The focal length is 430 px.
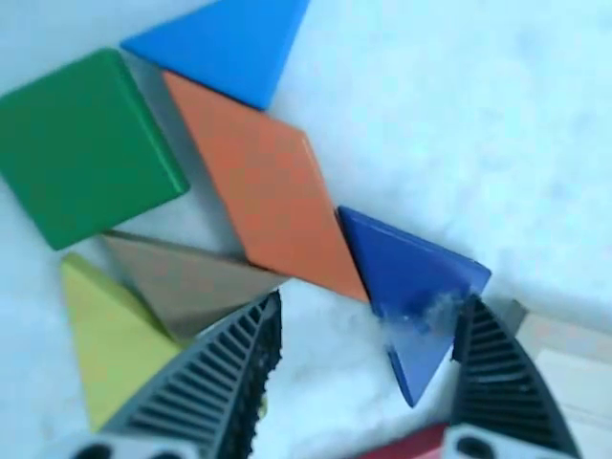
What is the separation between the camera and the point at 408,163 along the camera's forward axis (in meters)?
0.112

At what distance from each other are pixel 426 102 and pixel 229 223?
2.31 inches

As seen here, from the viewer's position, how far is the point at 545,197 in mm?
119

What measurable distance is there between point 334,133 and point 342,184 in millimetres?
13

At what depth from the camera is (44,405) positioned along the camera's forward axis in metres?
0.125

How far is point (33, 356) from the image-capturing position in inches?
4.72

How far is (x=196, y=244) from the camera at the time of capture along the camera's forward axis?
0.114 m

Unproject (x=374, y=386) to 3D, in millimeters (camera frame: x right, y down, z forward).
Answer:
(21, 48, 132)

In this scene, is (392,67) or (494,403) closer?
(494,403)

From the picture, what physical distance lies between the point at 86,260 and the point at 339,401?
0.083m

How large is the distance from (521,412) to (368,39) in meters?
0.086

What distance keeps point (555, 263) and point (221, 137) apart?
10.0 cm

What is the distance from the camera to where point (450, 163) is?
11.4 cm

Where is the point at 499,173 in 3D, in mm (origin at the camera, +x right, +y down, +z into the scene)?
(51, -15, 115)

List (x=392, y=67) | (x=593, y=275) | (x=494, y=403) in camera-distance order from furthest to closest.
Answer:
(x=593, y=275) > (x=392, y=67) > (x=494, y=403)

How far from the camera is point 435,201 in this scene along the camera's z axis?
0.116 m

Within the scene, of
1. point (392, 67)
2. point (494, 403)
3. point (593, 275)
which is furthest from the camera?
point (593, 275)

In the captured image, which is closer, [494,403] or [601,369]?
[494,403]

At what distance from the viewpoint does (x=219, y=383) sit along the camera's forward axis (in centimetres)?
8.8

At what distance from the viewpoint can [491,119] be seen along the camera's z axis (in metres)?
0.111

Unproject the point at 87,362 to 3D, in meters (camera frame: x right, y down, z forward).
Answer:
(-0.058, 0.035, 0.115)

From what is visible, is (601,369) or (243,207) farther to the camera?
(601,369)

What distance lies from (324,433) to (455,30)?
0.120m
